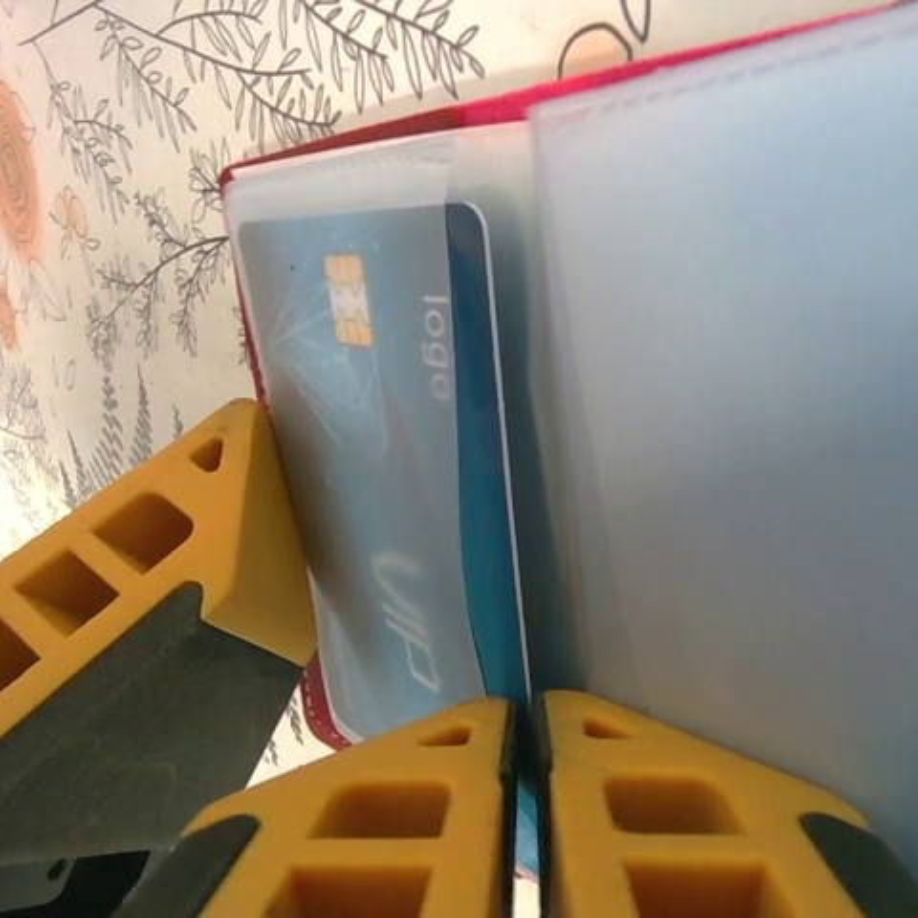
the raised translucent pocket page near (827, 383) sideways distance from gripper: 1.0 inches right
